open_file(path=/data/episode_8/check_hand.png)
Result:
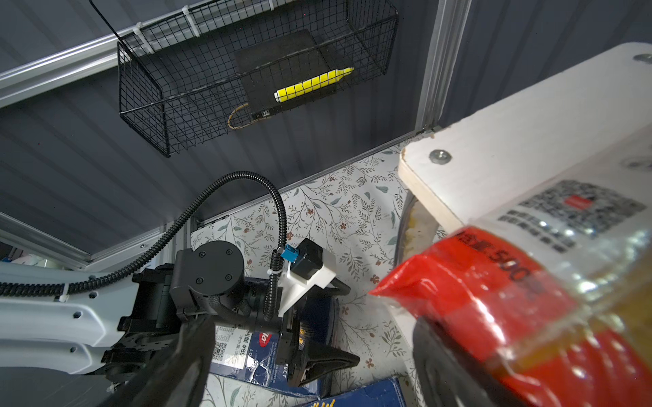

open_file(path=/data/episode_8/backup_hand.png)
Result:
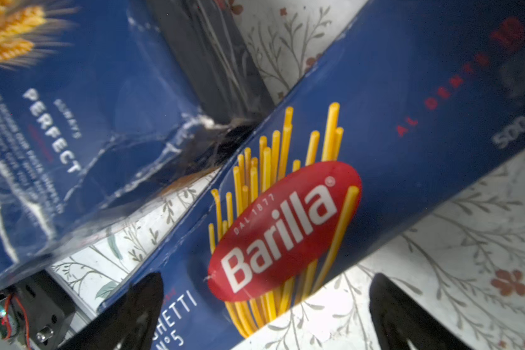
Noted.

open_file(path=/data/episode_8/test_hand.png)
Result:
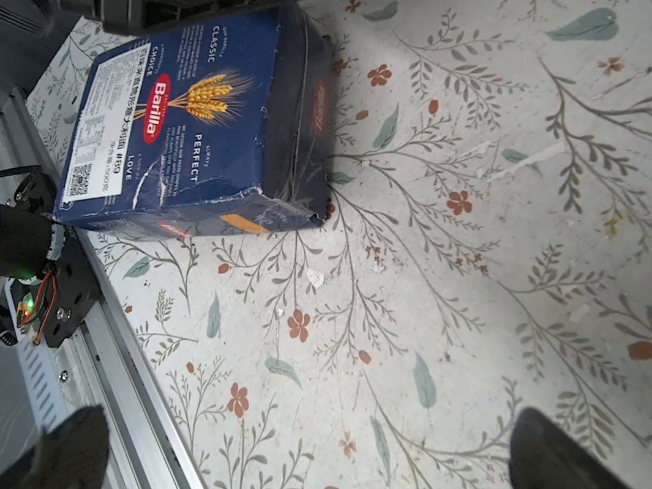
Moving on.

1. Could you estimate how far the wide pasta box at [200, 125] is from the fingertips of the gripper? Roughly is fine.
approximately 203 mm
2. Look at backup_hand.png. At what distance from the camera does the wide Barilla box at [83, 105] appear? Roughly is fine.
approximately 63 mm
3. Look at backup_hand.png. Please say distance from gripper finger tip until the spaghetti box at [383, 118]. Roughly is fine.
approximately 80 mm
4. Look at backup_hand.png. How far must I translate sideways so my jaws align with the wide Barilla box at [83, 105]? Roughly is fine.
left by 54 mm
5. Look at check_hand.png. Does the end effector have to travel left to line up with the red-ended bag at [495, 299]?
no
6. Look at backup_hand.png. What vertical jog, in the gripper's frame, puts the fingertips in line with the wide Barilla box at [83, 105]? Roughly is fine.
up by 74 mm
